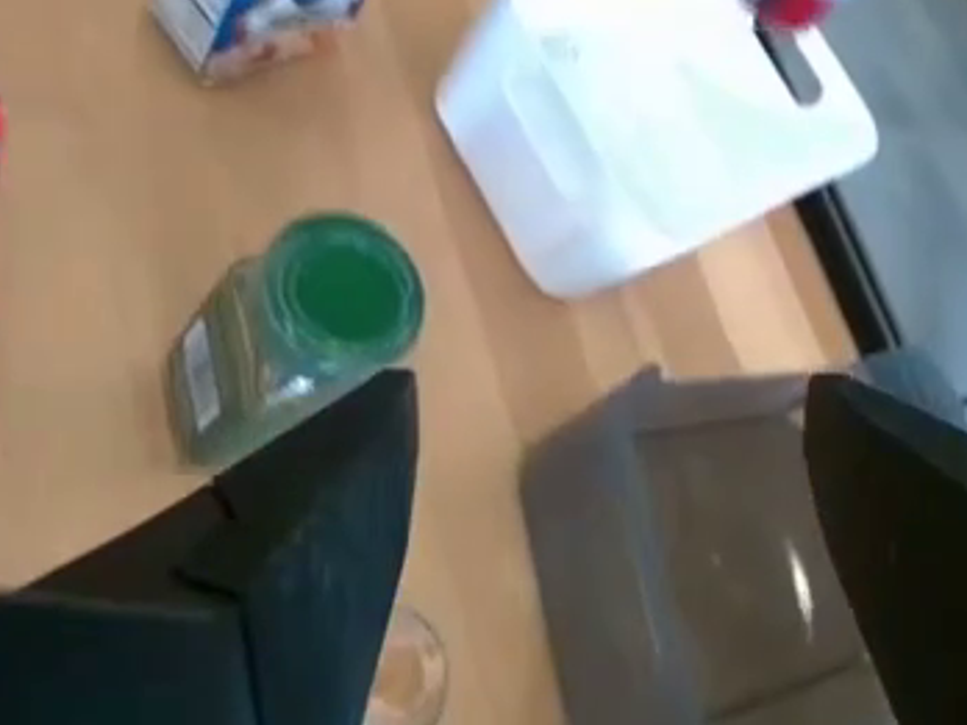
Prompt: left or right for the green-capped jar located at (290, 331)
Answer in JSON.
Response: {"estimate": "left"}

Prompt: What is the two-direction offset between the gripper axis and the brown tub located at (723, 529) (inches)? Answer in JSON. Count right and down as positive.
Response: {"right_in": 2.9, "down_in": 7.9}

Prompt: Compute the depth of the brown tub located at (723, 529) in camera coordinates. In inches, please. Answer in JSON.
Response: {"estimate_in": 16.0}

